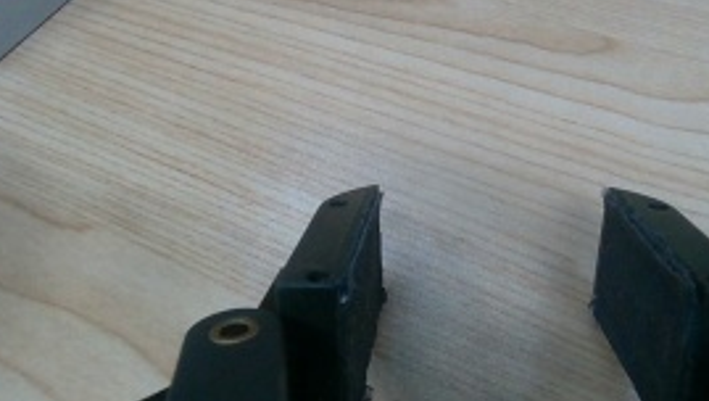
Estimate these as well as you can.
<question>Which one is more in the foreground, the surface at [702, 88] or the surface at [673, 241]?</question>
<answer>the surface at [673, 241]</answer>
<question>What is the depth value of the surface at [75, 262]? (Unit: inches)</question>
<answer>4.9 inches, roughly.</answer>
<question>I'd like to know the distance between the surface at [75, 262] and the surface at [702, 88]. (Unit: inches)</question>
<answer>Roughly 5.7 inches.</answer>
